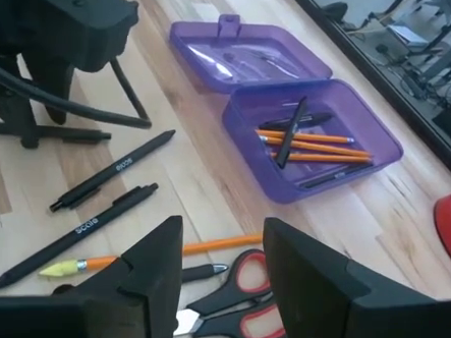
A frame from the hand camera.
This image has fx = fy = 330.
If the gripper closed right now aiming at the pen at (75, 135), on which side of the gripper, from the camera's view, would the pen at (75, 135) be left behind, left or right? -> Left.
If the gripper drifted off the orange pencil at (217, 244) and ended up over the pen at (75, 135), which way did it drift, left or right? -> Left.
